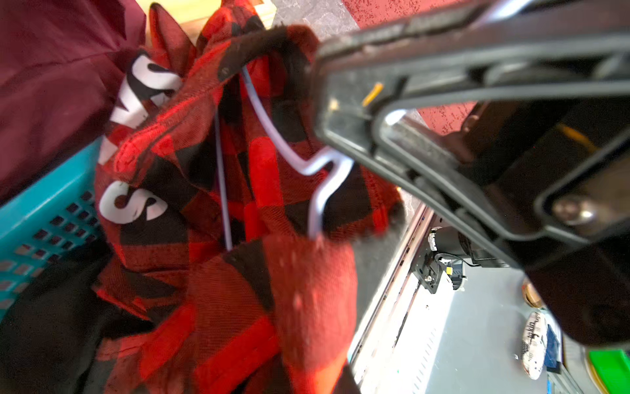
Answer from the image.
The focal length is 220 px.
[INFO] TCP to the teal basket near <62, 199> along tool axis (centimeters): 6.6
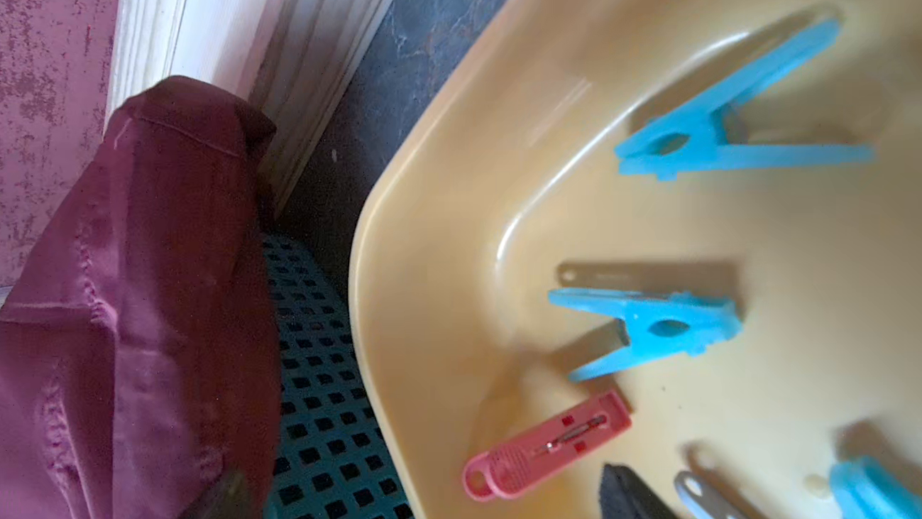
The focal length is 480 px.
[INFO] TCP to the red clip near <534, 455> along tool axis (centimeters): 3.4
